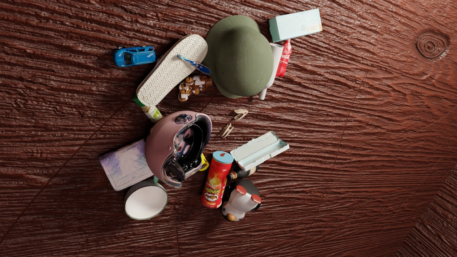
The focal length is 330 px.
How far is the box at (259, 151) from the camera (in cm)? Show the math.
Edges: (236, 162), (280, 139)
True size ≈ 18.8 cm
Size in the image = √((280 - 236)² + (162 - 139)²) = 50 px
Depth = focal length · true size / size in the image = 330 · 18.8 / 50 = 124.1 cm
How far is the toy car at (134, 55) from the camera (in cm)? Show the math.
Edges: (113, 58), (155, 54)
True size ≈ 12.0 cm
Size in the image = √((155 - 113)² + (58 - 54)²) = 42 px
Depth = focal length · true size / size in the image = 330 · 12.0 / 42 = 94.3 cm
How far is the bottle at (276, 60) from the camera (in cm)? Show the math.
Edges: (275, 43), (263, 99)
True size ≈ 20.0 cm
Size in the image = √((275 - 263)² + (99 - 43)²) = 57 px
Depth = focal length · true size / size in the image = 330 · 20.0 / 57 = 115.8 cm
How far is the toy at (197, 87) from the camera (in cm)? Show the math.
Edges: (178, 97), (211, 78)
True size ≈ 12.1 cm
Size in the image = √((211 - 178)² + (97 - 78)²) = 38 px
Depth = focal length · true size / size in the image = 330 · 12.1 / 38 = 105.1 cm
